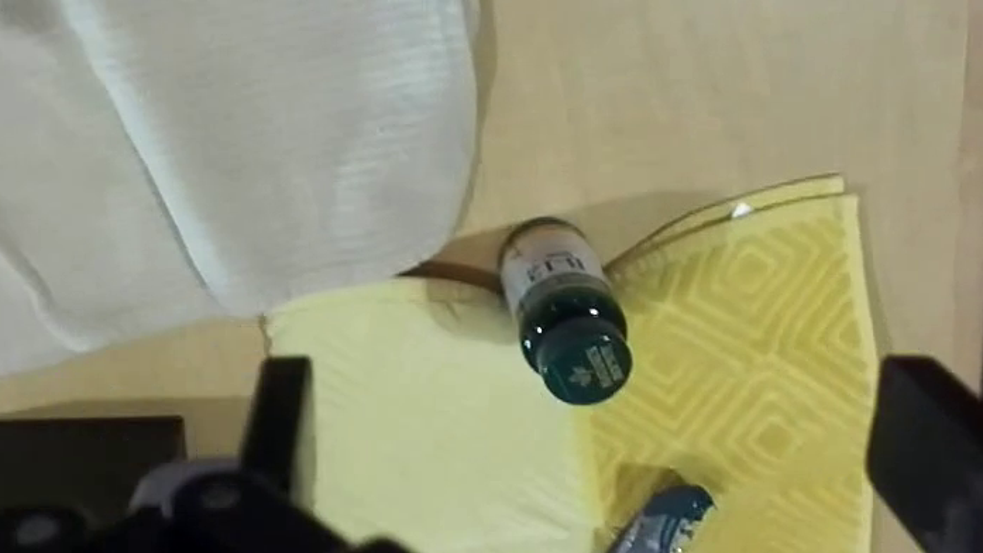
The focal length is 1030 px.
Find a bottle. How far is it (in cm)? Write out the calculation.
Location: (559, 291)
Edges: (519, 331), (611, 291)
Size in the image = sqrt((611 - 519)^2 + (331 - 291)^2) = 100 px
Actual size: about 4.5 cm
Depth = focal length * actual size / size in the image = 1030 * 4.5 / 100 = 46.4 cm
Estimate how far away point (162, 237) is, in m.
0.516
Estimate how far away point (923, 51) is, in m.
0.507
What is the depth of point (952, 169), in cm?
54.0
